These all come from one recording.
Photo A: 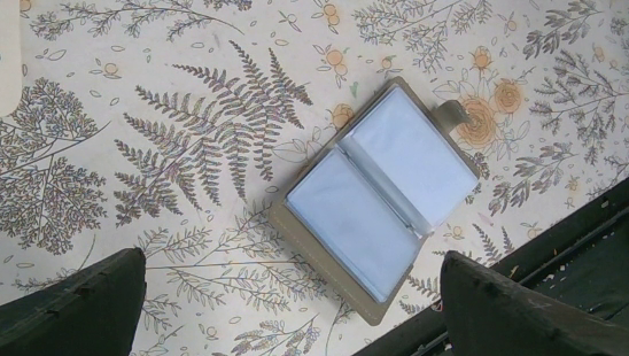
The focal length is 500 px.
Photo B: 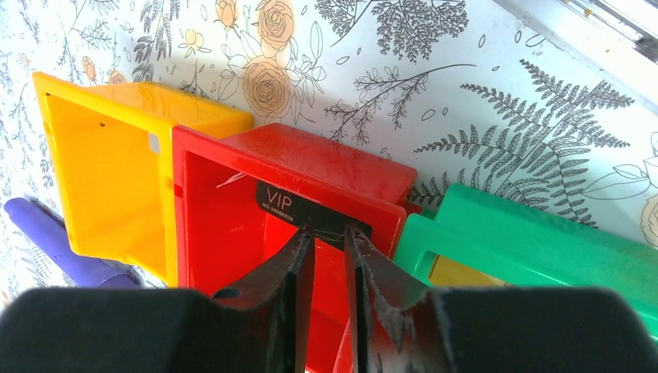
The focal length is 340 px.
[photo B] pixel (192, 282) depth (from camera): 20.9 cm
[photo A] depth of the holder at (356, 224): 33.1 cm
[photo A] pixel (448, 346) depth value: 36.6 cm
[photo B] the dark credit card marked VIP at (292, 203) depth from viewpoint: 21.5 cm
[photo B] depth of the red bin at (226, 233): 22.1 cm
